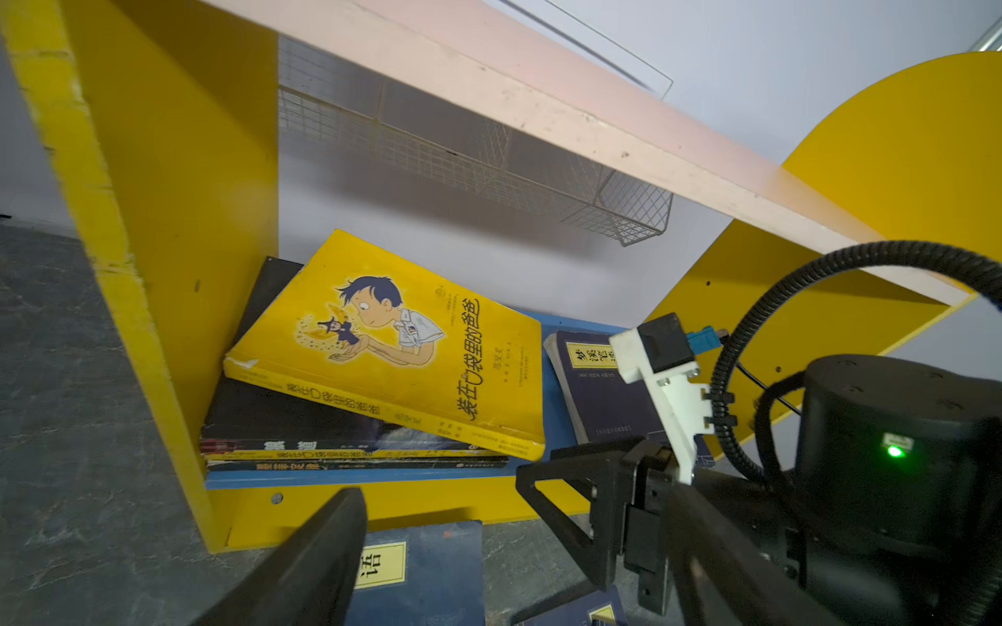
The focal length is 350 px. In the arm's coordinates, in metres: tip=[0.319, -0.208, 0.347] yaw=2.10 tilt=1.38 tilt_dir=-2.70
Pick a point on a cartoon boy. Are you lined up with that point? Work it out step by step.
Cartoon boy: at (390, 353)
Going straight down, the gripper lands at: (394, 624)
Error right in the image ~ -0.042 m
Error up in the image ~ 0.142 m
Image right, in the arm's axes = (cos(yaw), sin(yaw)) = (cos(2.10), sin(2.10)) = (-0.505, 0.863)
Image up, in the arm's axes = (-sin(yaw), cos(yaw)) = (-0.863, -0.505)
Move = error right * image right + error up * image up = -0.042 * (-0.505, 0.863) + 0.142 * (-0.863, -0.505) = (-0.101, -0.108) m
New position = tip + move = (0.319, -0.208) + (-0.101, -0.108) = (0.218, -0.316) m
Distance to move = sqrt((-0.101)**2 + (-0.108)**2) = 0.148 m
Lined up (within 0.02 m)? 0.148 >= 0.02, so no
